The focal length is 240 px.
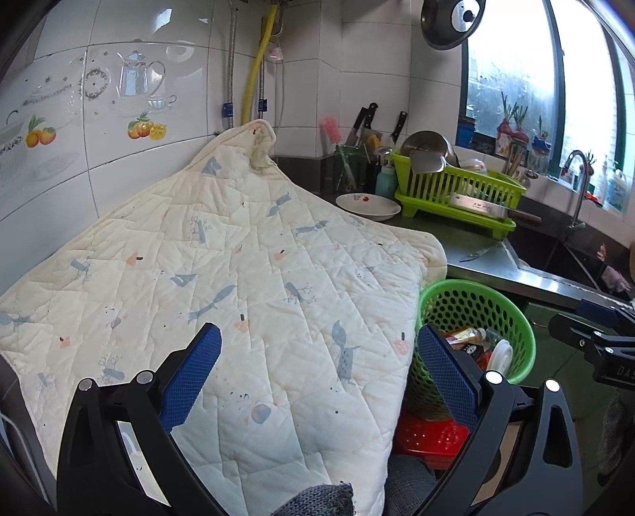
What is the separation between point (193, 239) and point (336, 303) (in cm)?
30.2

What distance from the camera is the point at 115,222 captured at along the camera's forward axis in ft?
1.072

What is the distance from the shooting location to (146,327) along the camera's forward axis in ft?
0.912

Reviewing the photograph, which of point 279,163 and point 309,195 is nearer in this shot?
point 309,195

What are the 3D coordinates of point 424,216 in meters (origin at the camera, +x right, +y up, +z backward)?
(0.325, 0.124, -0.701)

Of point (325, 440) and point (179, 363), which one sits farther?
point (325, 440)

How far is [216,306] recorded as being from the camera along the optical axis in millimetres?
333

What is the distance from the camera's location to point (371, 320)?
32.8 cm

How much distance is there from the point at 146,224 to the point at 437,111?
99.1 centimetres

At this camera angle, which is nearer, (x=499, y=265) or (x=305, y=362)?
(x=305, y=362)

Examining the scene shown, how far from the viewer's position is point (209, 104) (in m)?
0.488

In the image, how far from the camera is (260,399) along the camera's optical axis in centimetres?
22.0

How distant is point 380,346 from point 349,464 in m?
0.156

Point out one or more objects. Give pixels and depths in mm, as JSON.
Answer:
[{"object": "quilted cream cloth", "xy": [246, 277], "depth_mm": 398}, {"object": "basket", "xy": [468, 306], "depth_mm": 479}]

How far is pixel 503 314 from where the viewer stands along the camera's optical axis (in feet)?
1.359

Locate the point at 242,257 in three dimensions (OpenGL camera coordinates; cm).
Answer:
(-14.6, -0.3, -45.0)

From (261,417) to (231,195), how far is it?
0.435m

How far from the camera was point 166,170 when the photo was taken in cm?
44.2
